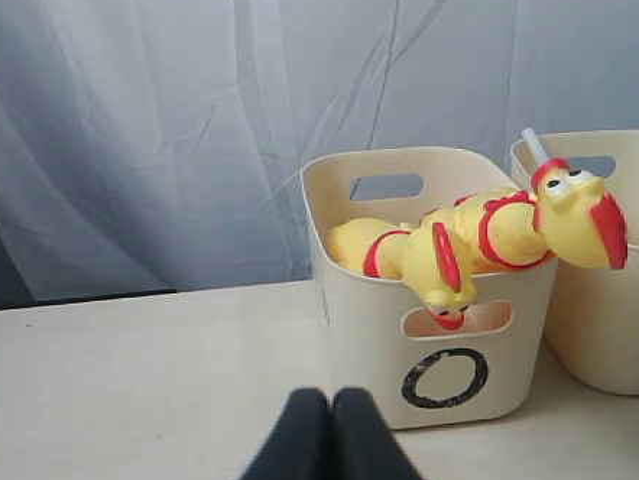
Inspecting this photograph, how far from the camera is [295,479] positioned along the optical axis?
8.6cm

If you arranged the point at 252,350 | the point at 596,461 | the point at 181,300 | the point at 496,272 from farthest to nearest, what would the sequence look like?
1. the point at 181,300
2. the point at 252,350
3. the point at 596,461
4. the point at 496,272

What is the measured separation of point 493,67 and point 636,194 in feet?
0.692

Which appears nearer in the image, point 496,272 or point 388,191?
point 496,272

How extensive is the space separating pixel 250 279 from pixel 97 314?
0.270 meters

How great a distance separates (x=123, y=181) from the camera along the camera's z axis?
34.75 inches

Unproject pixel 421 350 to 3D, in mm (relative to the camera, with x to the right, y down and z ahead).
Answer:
(72, 79, 504)

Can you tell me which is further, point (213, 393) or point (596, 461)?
point (213, 393)

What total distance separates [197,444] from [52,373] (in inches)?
6.57

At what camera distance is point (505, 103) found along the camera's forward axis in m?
0.839

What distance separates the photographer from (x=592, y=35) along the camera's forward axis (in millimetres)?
808

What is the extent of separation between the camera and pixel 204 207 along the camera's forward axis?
888 mm

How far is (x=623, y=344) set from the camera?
1.818 feet

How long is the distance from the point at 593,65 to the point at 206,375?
0.562 meters

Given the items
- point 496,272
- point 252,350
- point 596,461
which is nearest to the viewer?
point 496,272

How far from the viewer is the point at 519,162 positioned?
0.671 meters

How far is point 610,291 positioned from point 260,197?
45.9 cm

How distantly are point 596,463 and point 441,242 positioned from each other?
26.3 cm

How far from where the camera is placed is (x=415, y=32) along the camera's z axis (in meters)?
0.789

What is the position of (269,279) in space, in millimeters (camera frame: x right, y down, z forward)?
(-66, 53, 945)

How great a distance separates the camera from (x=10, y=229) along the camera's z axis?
0.982 m

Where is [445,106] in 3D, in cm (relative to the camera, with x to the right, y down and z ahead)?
(14.8, -15.6, 83.3)

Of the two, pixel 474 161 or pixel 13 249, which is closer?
pixel 474 161
